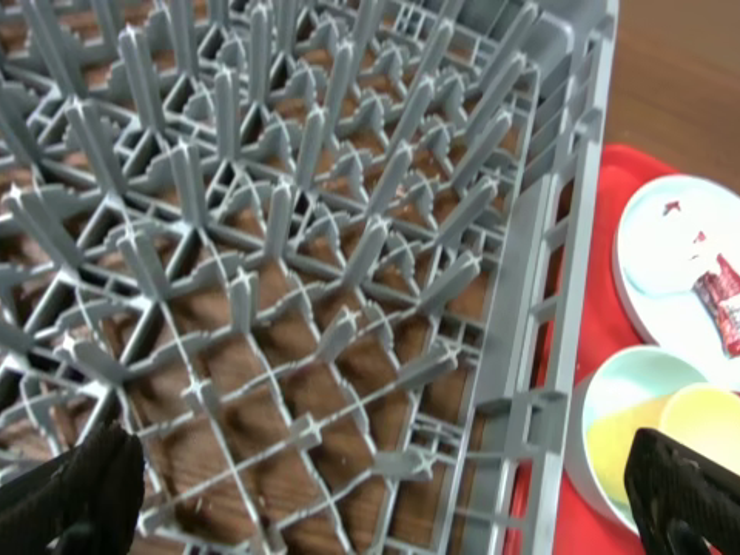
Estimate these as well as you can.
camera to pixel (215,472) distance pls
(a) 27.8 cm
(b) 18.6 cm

a

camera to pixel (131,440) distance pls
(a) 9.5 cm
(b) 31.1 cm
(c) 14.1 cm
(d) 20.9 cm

a

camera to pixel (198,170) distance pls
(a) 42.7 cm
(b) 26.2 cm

b

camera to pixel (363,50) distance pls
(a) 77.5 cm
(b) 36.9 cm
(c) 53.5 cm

b

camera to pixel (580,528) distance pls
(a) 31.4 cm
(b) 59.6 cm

a

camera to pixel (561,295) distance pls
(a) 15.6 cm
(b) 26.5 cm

b

